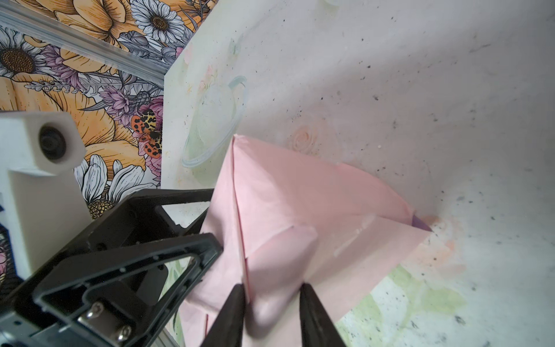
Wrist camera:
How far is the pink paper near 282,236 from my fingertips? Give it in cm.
Around 3.5 cm to the pink paper near 282,236.
